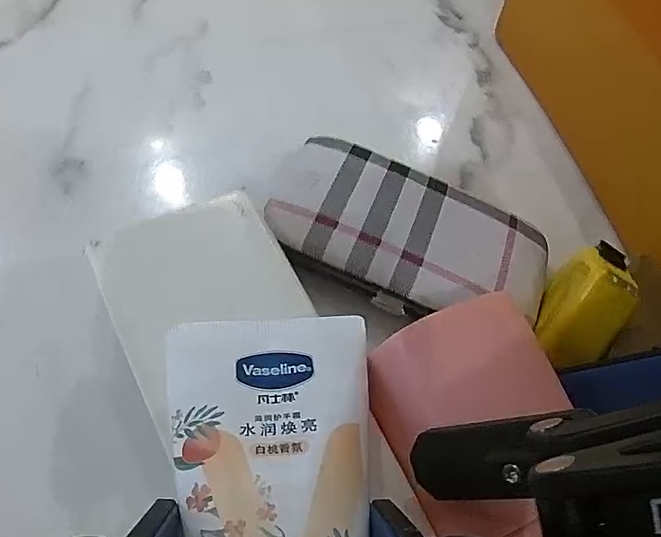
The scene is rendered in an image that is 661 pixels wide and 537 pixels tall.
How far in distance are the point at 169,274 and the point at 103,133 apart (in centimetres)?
9.8

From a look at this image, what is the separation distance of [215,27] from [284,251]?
146 millimetres

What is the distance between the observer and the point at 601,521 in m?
0.08

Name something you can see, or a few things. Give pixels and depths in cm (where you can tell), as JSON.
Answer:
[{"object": "white box", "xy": [191, 273], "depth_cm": 18.8}, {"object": "plaid glasses case", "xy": [406, 231]}, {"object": "pink cylinder", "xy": [457, 392], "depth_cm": 16.0}, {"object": "yellow utility knife", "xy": [588, 302], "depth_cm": 18.6}, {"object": "white Vaseline tube", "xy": [277, 494], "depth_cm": 13.1}]

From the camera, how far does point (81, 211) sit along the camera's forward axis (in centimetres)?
22.7

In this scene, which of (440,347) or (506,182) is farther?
(506,182)

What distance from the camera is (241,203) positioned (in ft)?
0.67

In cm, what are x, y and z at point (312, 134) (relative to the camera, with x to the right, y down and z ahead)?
(-0.7, -5.8, 26.9)

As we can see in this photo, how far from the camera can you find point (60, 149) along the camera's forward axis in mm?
241

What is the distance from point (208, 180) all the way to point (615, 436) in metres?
0.19

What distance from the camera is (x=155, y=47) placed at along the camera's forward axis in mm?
284

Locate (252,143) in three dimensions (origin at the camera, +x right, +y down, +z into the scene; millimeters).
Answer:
(-32, -53, 260)

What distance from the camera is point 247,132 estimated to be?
0.26 meters

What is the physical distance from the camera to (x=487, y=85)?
314mm

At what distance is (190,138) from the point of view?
0.26 metres

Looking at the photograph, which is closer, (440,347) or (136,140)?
(440,347)

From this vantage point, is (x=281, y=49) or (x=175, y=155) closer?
(x=175, y=155)
